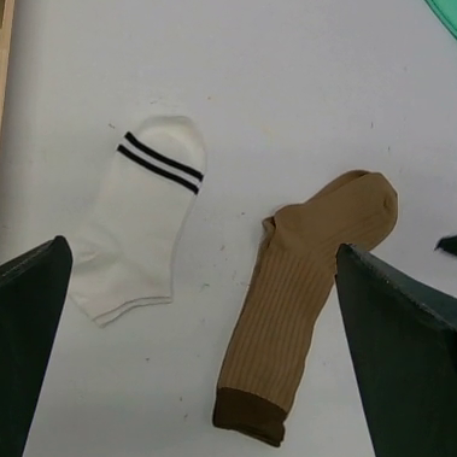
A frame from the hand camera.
the long tan-brown ribbed sock near (355, 210) left-right relation to gripper: right
forward TCP travel left to the long tan-brown ribbed sock near (355, 210): 230 millimetres
